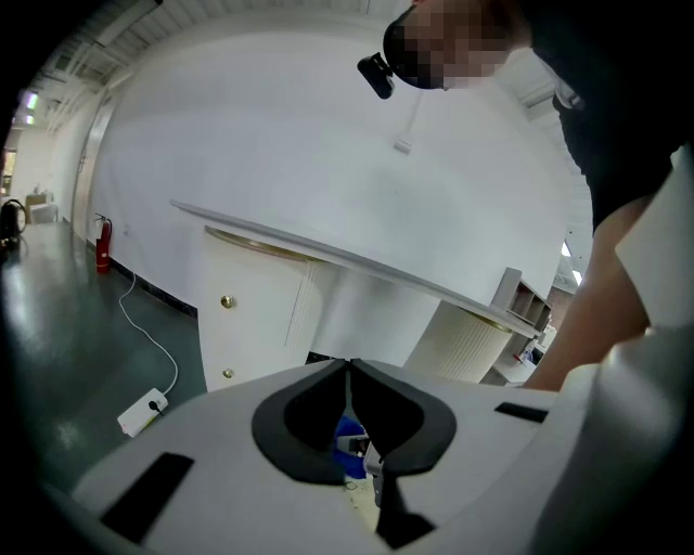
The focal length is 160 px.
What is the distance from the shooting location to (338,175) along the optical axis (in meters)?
0.651

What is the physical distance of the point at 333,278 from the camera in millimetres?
440

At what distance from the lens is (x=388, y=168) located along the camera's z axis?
654mm

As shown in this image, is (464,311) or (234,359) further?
(464,311)

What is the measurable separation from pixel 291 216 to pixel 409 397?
2.490ft

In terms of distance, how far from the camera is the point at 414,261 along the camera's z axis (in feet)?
2.544

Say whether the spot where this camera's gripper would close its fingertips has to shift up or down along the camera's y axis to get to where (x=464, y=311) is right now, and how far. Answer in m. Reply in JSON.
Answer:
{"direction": "down", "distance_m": 0.045}

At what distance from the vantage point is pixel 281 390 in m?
0.065

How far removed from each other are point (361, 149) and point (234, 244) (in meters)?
0.689

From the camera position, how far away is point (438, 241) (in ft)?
2.479

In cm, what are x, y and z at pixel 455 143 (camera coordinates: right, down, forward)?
(57.7, -71.5, 62.1)

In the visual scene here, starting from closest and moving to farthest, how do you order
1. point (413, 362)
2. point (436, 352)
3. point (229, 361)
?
point (229, 361)
point (436, 352)
point (413, 362)

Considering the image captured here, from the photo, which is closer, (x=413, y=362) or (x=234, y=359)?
(x=234, y=359)

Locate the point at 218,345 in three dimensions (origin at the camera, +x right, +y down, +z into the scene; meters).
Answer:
(-0.318, 0.166, 0.328)

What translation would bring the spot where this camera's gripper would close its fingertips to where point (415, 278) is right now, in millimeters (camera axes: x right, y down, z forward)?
(112, -54, 161)

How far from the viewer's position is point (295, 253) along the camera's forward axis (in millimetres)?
302

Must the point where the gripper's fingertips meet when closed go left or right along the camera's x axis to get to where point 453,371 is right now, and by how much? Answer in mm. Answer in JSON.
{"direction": "right", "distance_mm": 337}

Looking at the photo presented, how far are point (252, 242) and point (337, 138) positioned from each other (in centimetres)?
67.4

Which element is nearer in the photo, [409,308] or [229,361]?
[229,361]

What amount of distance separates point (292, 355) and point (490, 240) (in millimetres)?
1145

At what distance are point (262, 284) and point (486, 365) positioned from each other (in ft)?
2.234

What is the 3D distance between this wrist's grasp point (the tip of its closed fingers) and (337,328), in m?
0.809

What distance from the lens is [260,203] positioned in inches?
25.88

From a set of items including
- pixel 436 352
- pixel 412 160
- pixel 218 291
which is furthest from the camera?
pixel 412 160

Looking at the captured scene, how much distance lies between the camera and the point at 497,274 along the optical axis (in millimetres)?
827

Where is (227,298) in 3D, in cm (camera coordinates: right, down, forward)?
(-23.6, 4.0, 28.0)

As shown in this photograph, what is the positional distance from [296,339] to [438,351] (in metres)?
0.446
